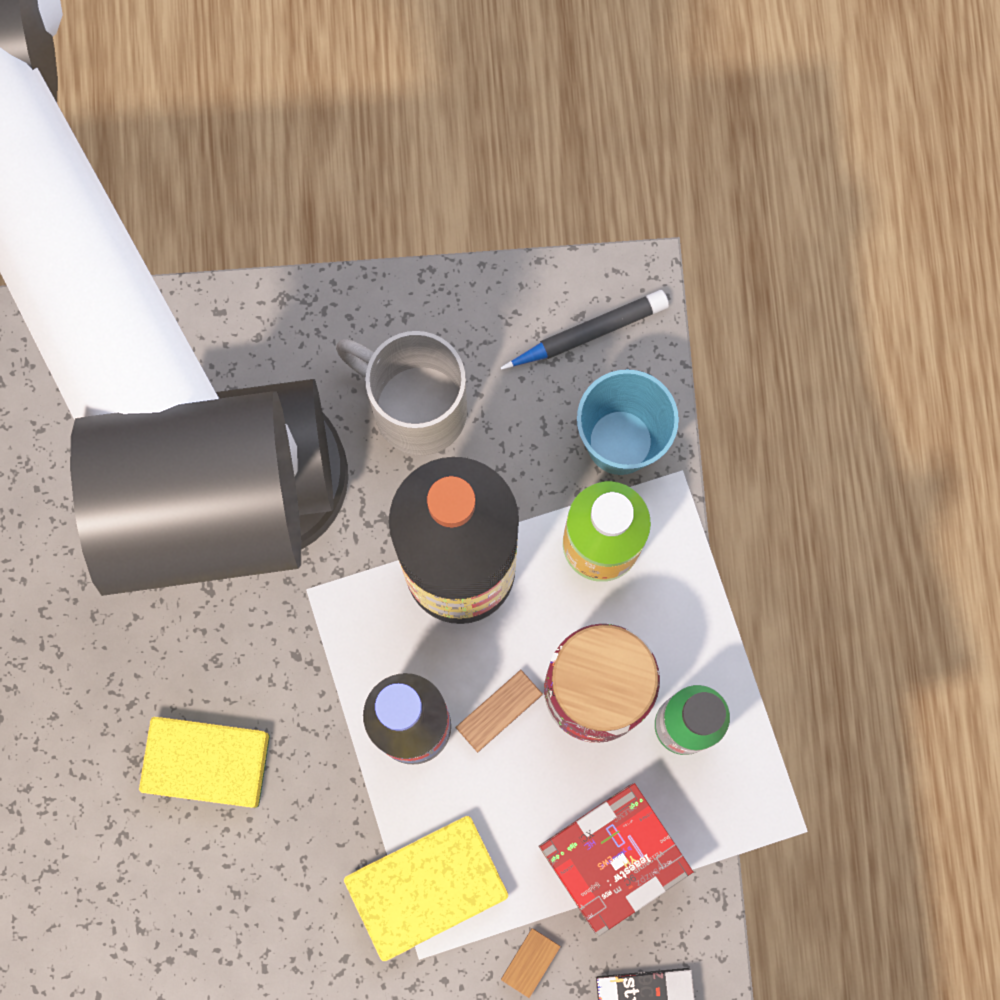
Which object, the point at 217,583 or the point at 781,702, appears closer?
the point at 217,583

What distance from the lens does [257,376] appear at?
1500mm

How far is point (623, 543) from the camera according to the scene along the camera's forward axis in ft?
4.457

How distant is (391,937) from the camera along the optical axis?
1.392m

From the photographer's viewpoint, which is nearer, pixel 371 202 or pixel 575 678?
pixel 575 678

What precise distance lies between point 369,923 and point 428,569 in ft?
1.069

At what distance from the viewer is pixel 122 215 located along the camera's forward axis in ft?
7.101

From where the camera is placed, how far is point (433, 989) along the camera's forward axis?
141.4 cm

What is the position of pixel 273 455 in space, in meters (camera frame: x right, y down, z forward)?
(-0.122, -0.024, 0.993)

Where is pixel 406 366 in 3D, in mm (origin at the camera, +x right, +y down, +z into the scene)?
(-75, -108, 1487)

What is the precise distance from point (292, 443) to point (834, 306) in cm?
100.0

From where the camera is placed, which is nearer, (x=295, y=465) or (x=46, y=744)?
(x=295, y=465)

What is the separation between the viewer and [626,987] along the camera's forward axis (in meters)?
1.390

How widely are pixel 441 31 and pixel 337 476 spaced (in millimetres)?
933

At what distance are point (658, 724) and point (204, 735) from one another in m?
0.349

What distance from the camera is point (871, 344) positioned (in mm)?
2139

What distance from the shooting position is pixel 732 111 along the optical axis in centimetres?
218.9
